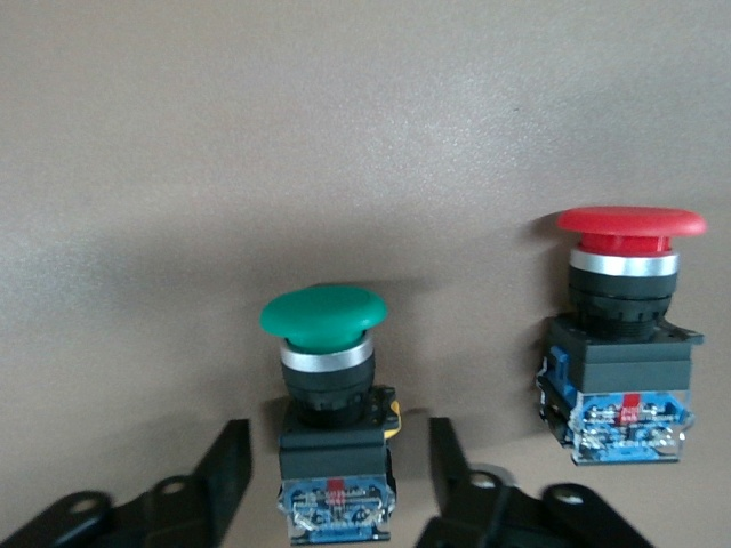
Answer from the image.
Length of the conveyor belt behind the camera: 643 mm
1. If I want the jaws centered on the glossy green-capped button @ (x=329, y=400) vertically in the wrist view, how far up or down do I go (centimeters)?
2.6 cm up
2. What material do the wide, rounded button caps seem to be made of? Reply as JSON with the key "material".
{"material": "plastic"}
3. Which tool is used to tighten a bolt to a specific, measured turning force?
A torque wrench
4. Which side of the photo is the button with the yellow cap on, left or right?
Neither; the caps are green and red.
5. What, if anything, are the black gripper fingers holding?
The gripper isn't holding anything.
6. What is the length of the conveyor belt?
643 mm
